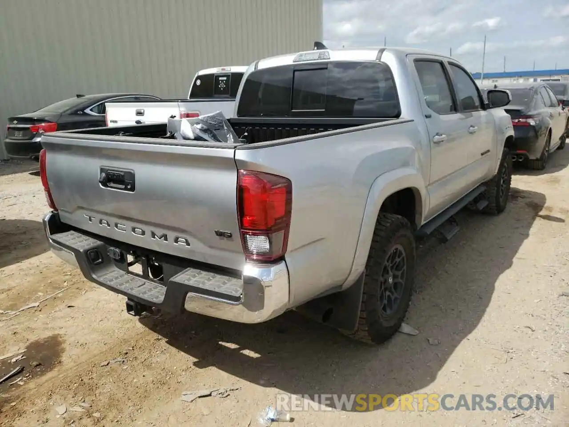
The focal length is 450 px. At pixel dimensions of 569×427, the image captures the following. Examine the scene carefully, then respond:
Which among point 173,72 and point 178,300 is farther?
point 173,72

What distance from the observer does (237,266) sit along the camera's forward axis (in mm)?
2271

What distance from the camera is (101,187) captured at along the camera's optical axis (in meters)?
2.71

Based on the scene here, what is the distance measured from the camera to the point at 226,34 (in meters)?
16.1

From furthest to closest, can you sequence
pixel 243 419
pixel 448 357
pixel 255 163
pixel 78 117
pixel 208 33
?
1. pixel 208 33
2. pixel 78 117
3. pixel 448 357
4. pixel 243 419
5. pixel 255 163

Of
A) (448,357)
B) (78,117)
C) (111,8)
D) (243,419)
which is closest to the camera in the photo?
(243,419)

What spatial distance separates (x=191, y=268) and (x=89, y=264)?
0.79m

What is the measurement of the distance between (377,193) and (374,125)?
474mm

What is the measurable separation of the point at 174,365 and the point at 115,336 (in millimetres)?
633

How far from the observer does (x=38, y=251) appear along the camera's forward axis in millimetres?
5043

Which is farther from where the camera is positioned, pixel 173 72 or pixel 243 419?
pixel 173 72

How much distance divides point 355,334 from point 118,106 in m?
6.46

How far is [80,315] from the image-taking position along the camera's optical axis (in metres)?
3.65

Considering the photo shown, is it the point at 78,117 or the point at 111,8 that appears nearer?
the point at 78,117

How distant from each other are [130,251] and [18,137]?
303 inches

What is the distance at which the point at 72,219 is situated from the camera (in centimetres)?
308

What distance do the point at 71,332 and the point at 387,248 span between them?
2401mm

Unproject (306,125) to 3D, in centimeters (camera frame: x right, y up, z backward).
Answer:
(18, 74, -382)

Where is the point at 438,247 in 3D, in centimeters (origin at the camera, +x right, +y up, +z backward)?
(169, -37, -498)

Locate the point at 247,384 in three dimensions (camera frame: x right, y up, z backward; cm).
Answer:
(-23, -105, -279)

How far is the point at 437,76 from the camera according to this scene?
4.08 m

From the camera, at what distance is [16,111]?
1141 cm

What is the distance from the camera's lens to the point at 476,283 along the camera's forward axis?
4.07 metres
